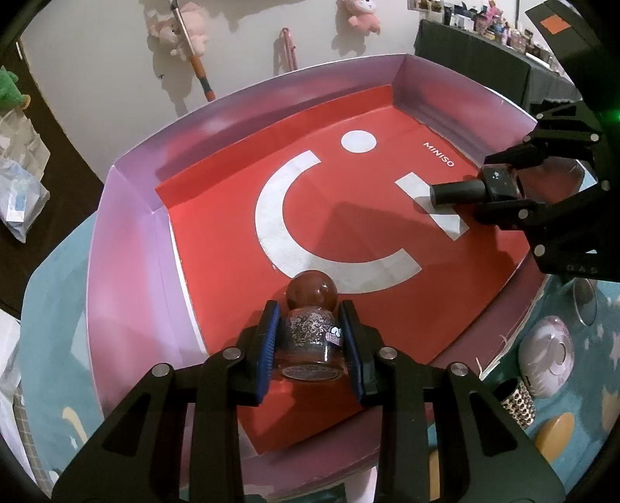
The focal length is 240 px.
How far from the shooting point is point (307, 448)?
9.2cm

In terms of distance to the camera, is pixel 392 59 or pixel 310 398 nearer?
pixel 310 398

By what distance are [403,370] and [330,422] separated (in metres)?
0.063

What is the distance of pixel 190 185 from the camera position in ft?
0.600

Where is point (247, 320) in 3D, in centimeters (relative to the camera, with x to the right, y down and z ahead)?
(-3.6, 4.4, 13.5)

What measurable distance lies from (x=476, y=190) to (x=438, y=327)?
0.099 metres

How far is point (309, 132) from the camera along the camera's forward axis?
20.6cm

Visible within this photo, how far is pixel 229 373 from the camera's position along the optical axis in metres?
0.066

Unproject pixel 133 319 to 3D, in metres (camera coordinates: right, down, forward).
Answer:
(-0.095, 0.040, 0.101)

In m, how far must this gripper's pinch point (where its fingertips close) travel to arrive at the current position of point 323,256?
0.036

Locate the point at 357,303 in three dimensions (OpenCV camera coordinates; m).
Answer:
(0.028, 0.032, 0.131)

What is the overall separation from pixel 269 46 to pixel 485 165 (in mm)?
1029

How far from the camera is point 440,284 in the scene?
0.128 m

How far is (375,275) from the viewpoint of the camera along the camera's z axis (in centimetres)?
13.8

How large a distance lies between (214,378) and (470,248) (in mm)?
163

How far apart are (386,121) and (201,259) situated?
8.41 inches

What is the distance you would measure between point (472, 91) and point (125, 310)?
0.313 metres

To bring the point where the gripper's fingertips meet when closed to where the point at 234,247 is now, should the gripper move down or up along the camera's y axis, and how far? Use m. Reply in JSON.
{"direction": "up", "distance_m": 0.035}

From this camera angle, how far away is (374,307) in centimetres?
12.9

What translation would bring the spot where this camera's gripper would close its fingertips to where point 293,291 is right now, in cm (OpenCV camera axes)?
(-0.7, -1.3, -1.5)

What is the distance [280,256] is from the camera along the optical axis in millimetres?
154

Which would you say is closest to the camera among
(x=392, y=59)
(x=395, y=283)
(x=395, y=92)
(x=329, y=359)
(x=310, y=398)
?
(x=329, y=359)

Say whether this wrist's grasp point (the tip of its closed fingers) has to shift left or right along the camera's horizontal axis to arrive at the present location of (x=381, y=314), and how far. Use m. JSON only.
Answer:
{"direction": "right", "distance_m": 0.042}

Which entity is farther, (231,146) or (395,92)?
(395,92)

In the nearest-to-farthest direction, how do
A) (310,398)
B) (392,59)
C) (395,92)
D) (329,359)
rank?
(329,359)
(310,398)
(392,59)
(395,92)

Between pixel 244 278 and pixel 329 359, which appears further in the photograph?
pixel 244 278

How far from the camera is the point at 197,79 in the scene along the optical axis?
73.8cm
